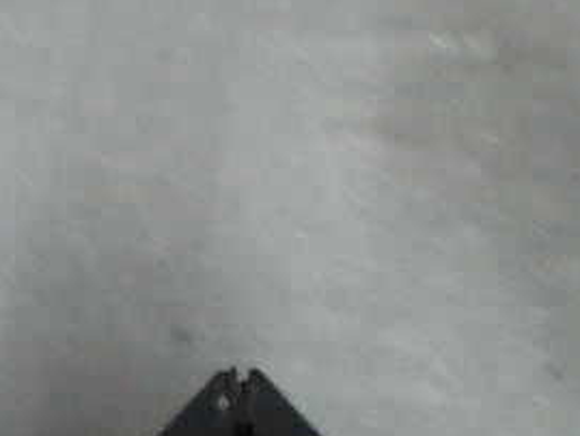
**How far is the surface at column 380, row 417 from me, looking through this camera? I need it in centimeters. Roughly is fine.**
roughly 35 centimeters

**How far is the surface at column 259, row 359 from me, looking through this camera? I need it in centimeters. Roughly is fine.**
roughly 35 centimeters

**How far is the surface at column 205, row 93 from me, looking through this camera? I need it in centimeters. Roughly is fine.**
roughly 41 centimeters

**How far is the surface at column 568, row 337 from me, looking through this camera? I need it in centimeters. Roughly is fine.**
roughly 39 centimeters

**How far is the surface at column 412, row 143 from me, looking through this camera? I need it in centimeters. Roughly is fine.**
roughly 42 centimeters

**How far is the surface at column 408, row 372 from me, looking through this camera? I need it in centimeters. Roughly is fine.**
roughly 36 centimeters

